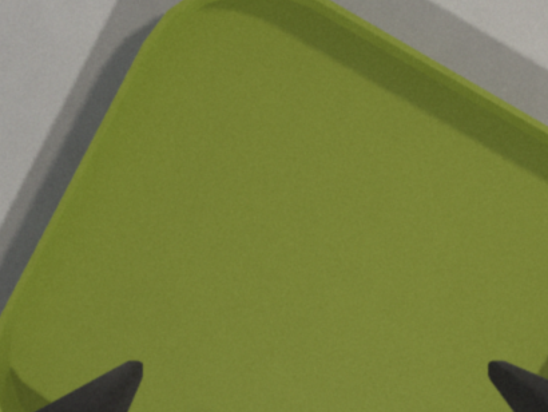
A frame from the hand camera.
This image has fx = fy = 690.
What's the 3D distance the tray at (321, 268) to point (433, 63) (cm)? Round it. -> About 8 centimeters.
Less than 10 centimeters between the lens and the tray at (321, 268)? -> No.
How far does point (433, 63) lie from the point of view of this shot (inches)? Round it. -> About 8 inches.
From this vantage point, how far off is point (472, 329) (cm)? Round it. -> About 24 centimeters.
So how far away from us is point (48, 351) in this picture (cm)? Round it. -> About 23 centimeters.
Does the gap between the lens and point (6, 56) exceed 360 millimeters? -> No.
